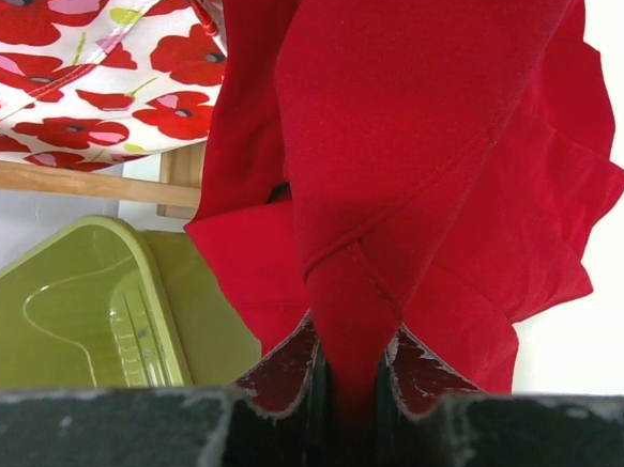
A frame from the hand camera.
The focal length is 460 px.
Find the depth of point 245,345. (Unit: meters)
0.465 meters.
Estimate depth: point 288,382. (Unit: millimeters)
79 millimeters.
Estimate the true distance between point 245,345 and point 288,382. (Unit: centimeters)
40.0 centimeters.
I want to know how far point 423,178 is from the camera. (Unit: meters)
0.085 meters.
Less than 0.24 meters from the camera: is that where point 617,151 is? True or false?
False.
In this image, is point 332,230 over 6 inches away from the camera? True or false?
False.
